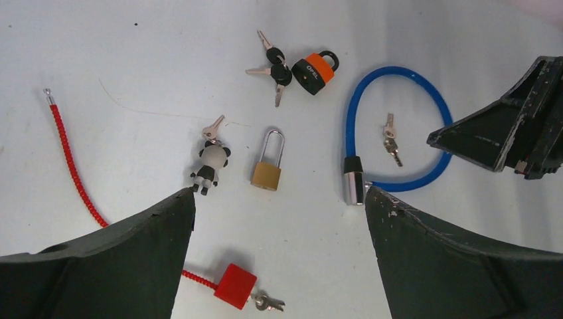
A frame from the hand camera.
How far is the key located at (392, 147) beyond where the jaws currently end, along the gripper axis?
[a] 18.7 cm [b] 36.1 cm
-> [a] 18.7 cm
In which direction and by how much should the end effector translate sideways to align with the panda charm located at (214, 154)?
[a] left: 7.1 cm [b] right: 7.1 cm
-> [a] left: 7.1 cm
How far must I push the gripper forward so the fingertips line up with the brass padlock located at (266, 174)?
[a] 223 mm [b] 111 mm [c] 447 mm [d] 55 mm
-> [b] 111 mm
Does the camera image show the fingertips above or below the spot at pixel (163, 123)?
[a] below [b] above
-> [a] below
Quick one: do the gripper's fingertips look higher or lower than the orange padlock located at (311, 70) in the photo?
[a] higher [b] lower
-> [b] lower
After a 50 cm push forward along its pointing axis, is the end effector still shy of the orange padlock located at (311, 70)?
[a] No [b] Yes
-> [a] No
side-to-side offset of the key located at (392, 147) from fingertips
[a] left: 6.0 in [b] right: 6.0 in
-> [b] right: 6.0 in
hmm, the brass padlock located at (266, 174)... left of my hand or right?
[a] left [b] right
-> [a] left
